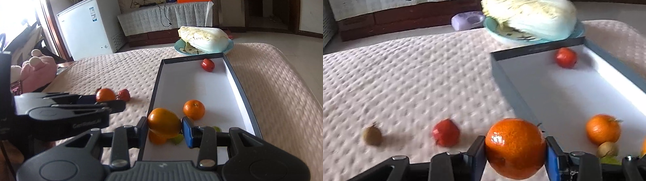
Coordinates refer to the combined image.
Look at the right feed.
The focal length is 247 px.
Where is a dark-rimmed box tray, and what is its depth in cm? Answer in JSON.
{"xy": [536, 49], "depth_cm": 39.1}
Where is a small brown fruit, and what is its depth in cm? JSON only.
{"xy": [607, 149], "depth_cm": 23.6}
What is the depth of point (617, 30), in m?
0.563
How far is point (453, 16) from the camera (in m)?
1.726
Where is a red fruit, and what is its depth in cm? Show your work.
Position in the image: (446, 132)
Opposite edges: (440, 120), (451, 147)
Size in the image = sqrt((451 - 440)^2 + (147 - 120)^2) = 29 px
Real size ≈ 3.2 cm
Depth = focal length * real size / size in the image = 247 * 3.2 / 29 = 27.3 cm
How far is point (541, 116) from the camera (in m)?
0.309
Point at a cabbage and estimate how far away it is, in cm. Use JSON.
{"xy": [529, 13], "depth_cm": 45.7}
